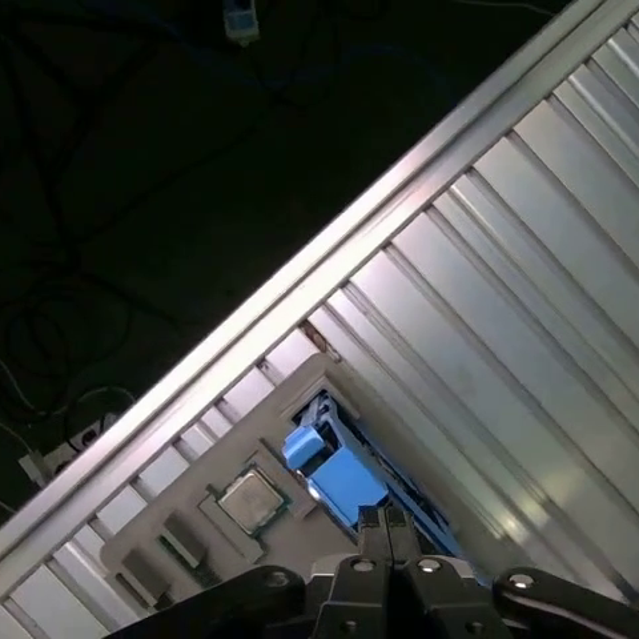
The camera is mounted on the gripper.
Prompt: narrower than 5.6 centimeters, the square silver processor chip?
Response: yes

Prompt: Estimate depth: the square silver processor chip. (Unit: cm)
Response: around 34 centimeters

